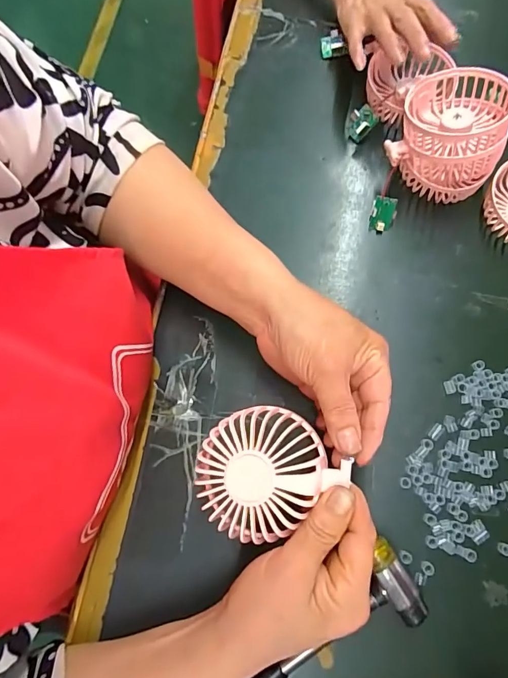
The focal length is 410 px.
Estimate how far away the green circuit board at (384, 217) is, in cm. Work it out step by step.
Edges: (388, 196), (378, 234)
Real size ≈ 3.8 cm
Size in the image = √((388 - 378)² + (234 - 196)²) = 39 px
Depth = focal length × real size / size in the image = 410 × 3.8 / 39 = 39.9 cm
